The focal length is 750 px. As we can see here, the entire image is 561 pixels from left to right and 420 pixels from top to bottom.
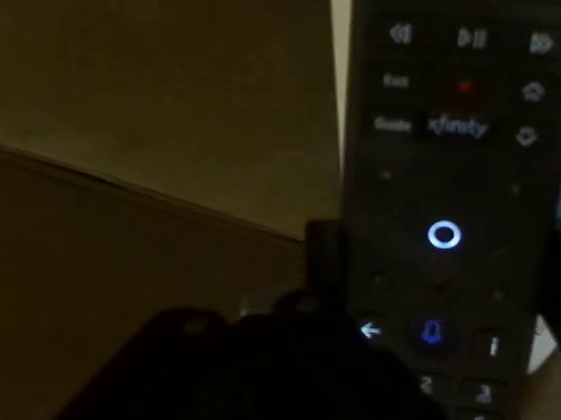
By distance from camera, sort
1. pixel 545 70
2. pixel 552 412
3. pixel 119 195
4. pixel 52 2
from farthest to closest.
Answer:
pixel 552 412
pixel 119 195
pixel 52 2
pixel 545 70

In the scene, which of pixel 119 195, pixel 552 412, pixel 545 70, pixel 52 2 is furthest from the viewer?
pixel 552 412

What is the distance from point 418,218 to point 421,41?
0.038 metres

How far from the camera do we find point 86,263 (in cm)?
40.9

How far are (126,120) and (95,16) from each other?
0.055m

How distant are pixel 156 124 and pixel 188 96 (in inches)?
0.93

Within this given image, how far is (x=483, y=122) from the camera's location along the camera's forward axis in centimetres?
14.6

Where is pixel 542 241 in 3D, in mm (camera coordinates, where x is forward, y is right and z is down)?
(155, 55, 7)

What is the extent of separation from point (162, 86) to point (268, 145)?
0.060 metres

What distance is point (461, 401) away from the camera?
173 millimetres

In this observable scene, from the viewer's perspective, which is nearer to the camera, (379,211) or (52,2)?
(379,211)

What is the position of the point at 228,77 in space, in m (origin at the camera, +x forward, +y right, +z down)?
(0.349, -0.024, -0.063)

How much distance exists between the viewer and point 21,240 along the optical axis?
39.9 centimetres

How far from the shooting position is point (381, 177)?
15.4cm

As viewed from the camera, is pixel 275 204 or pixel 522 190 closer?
pixel 522 190

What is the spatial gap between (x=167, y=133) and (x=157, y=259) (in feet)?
0.259

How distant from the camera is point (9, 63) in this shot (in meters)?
0.346

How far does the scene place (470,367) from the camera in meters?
0.169

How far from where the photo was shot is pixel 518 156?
148 mm

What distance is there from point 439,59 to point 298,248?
0.944 feet

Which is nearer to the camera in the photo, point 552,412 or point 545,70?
point 545,70

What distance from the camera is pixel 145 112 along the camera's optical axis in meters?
0.363

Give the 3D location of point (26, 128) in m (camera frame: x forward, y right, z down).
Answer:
(0.370, -0.124, -0.041)
